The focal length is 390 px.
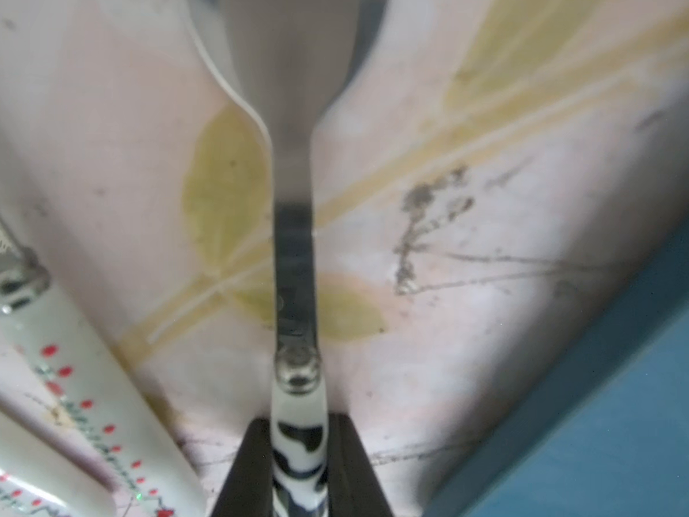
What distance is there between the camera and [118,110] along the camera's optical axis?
47 mm

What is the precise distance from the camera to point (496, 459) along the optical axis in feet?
0.30

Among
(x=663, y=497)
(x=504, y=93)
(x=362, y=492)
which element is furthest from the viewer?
(x=663, y=497)

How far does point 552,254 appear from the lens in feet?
0.23

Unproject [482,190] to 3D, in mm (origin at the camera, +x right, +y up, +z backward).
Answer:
(20, 10, -61)

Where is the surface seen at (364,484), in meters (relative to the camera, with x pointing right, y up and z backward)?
(0.003, -0.039, -0.076)

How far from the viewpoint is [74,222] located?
0.184 feet

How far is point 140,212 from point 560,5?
6.1 centimetres

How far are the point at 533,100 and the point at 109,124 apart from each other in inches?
2.23

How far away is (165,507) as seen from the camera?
0.302ft

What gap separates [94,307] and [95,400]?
0.01 metres

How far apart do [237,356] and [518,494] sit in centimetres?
9.2

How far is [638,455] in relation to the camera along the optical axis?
108mm

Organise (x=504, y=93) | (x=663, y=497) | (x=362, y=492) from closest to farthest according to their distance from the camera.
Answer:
(x=504, y=93) → (x=362, y=492) → (x=663, y=497)

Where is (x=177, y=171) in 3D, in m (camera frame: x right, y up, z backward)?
(-0.024, 0.012, -0.053)

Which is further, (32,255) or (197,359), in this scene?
(197,359)

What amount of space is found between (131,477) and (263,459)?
0.03 metres

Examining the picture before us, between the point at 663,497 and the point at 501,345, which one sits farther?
the point at 663,497

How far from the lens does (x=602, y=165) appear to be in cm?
6.1

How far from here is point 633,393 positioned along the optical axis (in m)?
0.09

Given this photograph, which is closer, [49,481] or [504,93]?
[504,93]

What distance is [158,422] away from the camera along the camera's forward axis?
0.08 m
